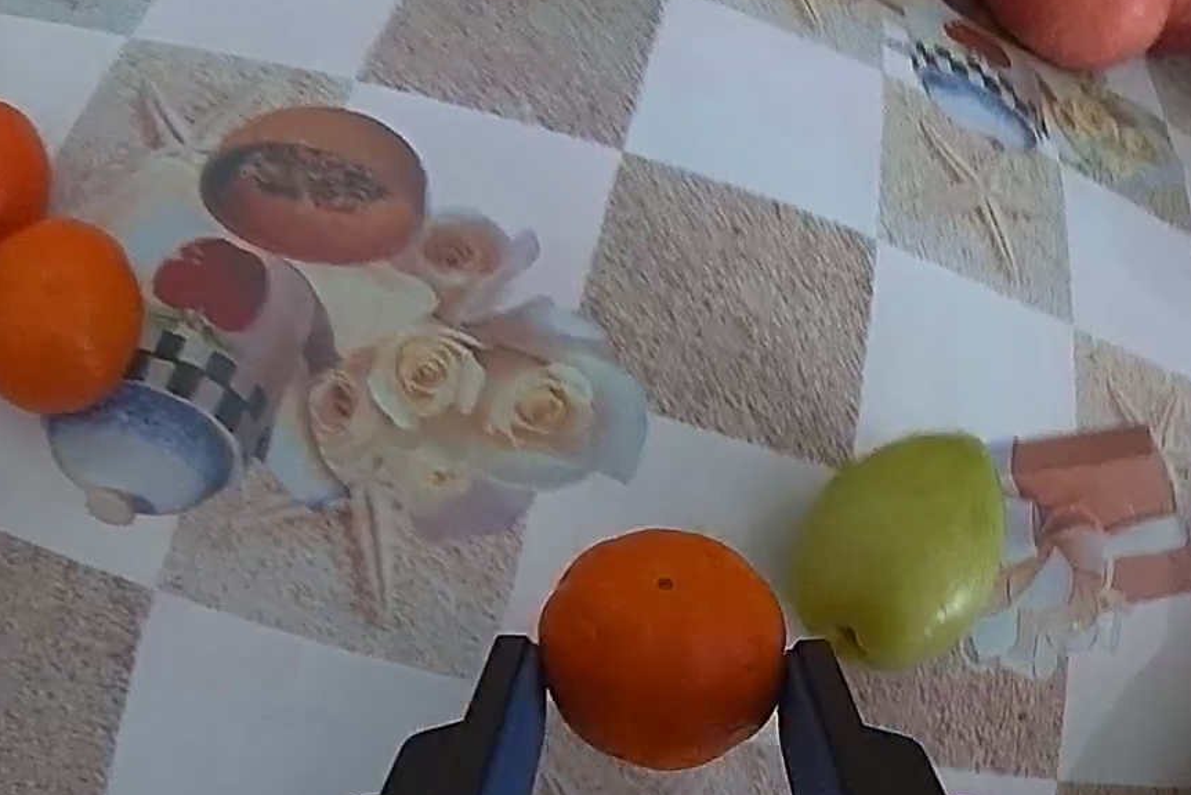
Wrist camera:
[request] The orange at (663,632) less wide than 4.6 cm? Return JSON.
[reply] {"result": true}
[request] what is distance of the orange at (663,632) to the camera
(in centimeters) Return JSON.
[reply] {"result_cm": 10.8}
